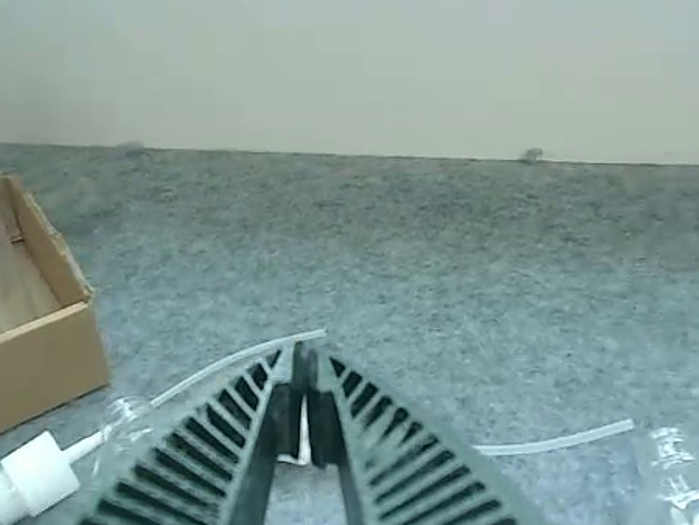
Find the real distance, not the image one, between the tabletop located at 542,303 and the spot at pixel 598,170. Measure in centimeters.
13.4
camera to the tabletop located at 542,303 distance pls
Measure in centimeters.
31.4
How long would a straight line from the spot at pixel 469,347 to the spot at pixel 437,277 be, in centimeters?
5.1
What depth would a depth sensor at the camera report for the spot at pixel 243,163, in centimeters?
45.2
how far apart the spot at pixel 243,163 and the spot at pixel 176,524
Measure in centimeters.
38.1
